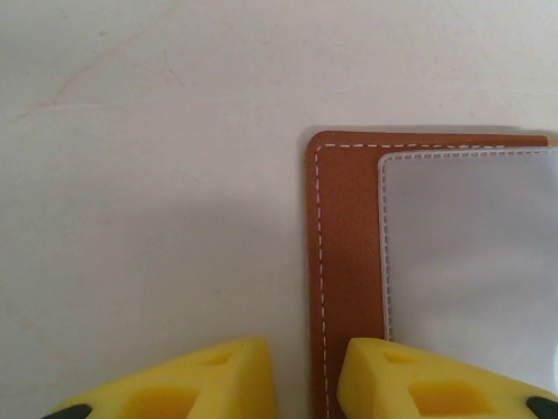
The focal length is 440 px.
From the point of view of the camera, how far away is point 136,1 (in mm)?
89

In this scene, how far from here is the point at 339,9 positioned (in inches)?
3.74

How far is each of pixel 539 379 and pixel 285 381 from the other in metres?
0.058

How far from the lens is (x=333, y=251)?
92 mm

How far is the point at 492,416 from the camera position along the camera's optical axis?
0.059 meters

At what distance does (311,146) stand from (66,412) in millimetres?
62

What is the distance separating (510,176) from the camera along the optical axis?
0.321 ft

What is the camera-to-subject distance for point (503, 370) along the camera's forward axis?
0.097 meters

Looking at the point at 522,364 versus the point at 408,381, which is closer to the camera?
the point at 408,381

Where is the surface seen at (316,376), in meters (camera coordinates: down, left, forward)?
(0.034, -0.008, 0.091)

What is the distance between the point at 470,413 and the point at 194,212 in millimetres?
60

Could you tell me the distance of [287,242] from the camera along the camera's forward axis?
91 mm

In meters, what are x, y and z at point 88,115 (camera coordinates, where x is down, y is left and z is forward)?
(-0.018, 0.037, 0.086)

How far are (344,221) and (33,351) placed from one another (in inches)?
2.50

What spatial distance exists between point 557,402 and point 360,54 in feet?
0.241

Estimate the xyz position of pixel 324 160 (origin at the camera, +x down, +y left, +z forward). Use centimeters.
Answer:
(-1.0, -1.0, 9.2)

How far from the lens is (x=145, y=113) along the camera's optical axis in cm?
8.8

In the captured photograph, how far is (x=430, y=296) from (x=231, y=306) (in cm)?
4.3

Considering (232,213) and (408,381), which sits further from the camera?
(232,213)

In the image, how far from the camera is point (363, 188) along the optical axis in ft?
0.305
